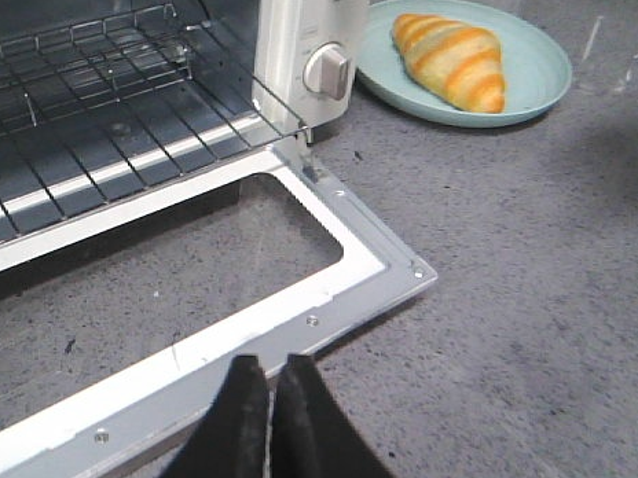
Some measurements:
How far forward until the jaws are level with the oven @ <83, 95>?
Looks like 38.0 centimeters.
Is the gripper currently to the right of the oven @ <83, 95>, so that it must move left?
Yes.
